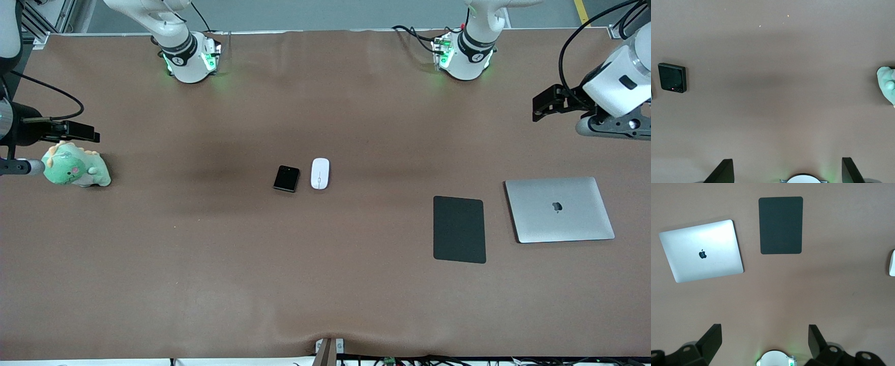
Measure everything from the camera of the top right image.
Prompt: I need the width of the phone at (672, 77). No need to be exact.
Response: about 77 mm

